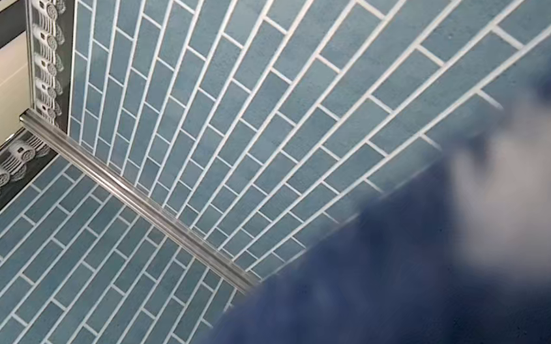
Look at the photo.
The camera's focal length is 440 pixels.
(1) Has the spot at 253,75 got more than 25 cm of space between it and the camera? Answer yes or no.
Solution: yes
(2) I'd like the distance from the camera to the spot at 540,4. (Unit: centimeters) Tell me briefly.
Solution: The estimated depth of the spot at 540,4 from the camera is 42.6 cm.
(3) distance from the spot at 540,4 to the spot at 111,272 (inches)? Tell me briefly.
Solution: The distance from the spot at 540,4 to the spot at 111,272 is 33.7 in.
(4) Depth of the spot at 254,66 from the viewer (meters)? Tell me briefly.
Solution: The range from the camera to the spot at 254,66 is 0.607 m.
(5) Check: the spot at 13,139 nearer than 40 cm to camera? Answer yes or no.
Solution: no
